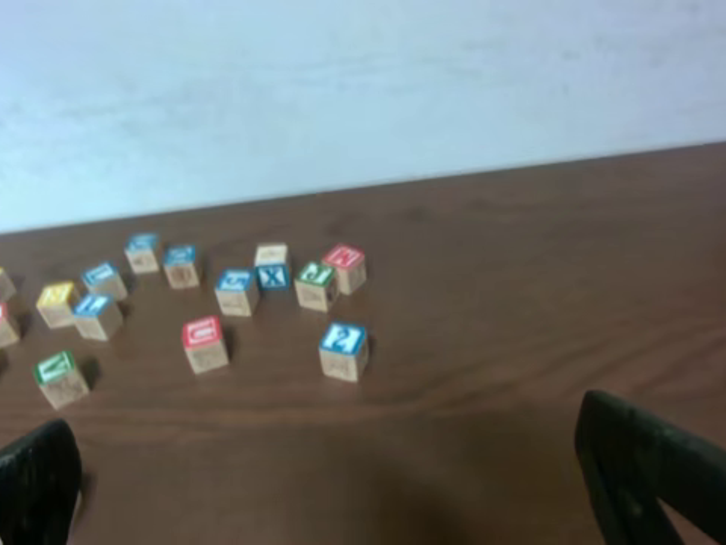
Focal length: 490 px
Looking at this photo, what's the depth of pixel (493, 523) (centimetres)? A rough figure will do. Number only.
30
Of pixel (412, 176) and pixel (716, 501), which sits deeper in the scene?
pixel (412, 176)
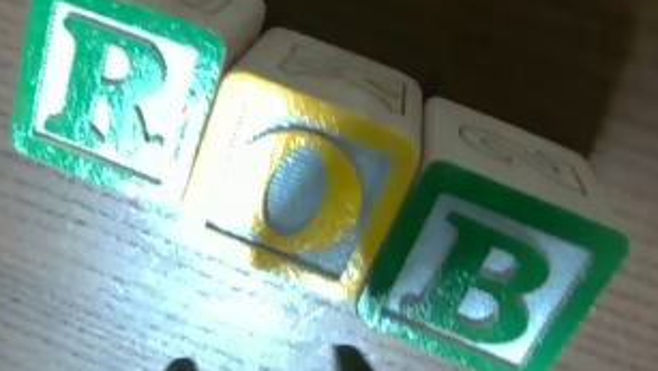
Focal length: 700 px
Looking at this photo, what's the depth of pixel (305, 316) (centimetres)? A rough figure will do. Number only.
15
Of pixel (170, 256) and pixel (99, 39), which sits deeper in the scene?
pixel (170, 256)
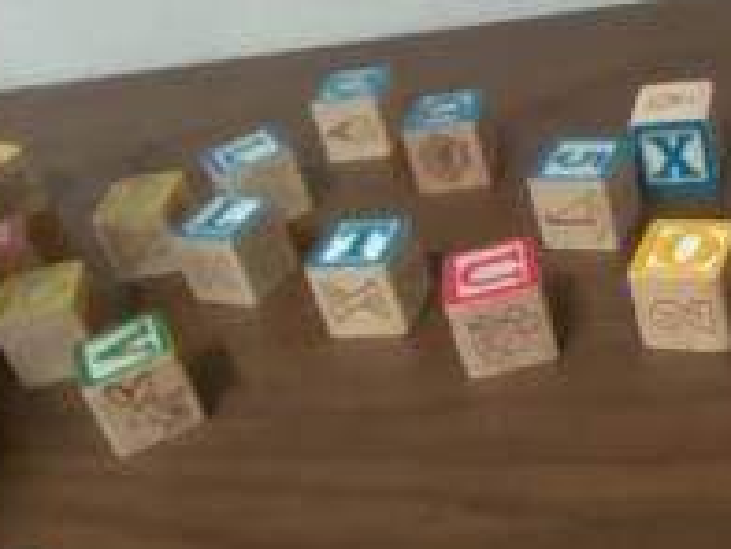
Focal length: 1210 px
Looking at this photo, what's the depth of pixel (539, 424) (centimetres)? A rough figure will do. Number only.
37
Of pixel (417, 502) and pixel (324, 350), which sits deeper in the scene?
pixel (324, 350)
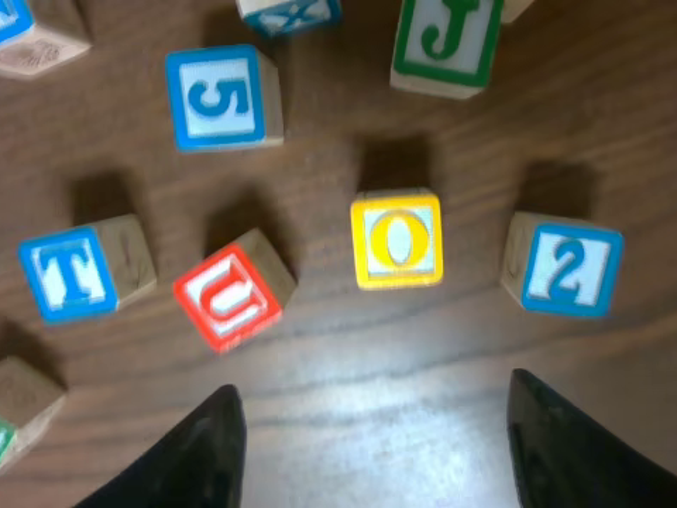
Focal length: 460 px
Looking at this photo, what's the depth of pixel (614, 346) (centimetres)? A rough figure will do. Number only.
18
